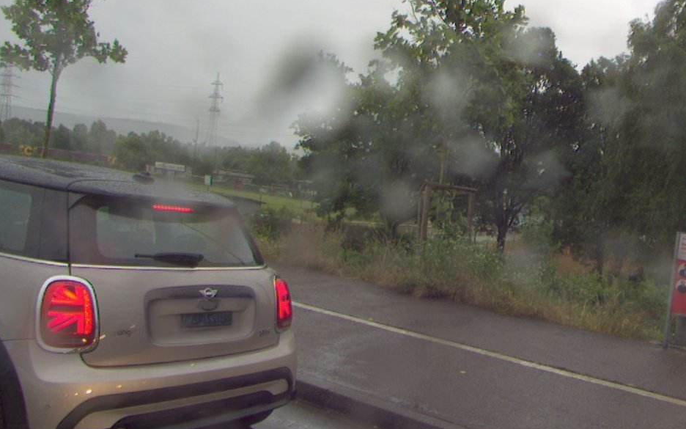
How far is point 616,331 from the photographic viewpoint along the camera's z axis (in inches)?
324

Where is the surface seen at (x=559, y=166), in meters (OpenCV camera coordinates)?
(11.64, -2.51, 37.62)

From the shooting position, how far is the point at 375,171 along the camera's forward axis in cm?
4331

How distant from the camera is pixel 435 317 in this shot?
327 inches

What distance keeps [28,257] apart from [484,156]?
123 feet

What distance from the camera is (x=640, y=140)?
30.6 metres

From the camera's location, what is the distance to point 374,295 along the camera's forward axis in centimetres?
938

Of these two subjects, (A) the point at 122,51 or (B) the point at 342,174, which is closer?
(A) the point at 122,51

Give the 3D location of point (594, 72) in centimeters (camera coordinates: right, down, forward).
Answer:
(1358, -743, 3756)

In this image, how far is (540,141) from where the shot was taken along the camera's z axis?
128 feet

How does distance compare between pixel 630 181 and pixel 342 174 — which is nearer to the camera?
pixel 630 181

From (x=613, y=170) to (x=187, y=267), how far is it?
33.2 meters

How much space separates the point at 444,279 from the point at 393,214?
38.2 meters

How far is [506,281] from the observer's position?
30.8 ft

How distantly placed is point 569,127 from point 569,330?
3187cm

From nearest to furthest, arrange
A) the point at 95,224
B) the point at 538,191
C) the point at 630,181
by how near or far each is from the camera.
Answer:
the point at 95,224 < the point at 630,181 < the point at 538,191

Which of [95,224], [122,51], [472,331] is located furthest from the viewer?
[122,51]

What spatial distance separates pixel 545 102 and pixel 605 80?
6.52 meters

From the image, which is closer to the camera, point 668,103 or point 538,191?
point 668,103

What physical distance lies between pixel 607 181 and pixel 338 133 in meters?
17.9

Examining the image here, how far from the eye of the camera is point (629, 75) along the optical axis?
31.5 m

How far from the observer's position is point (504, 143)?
38.9 m

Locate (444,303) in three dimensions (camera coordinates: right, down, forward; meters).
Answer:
(1.31, 1.10, 9.16)
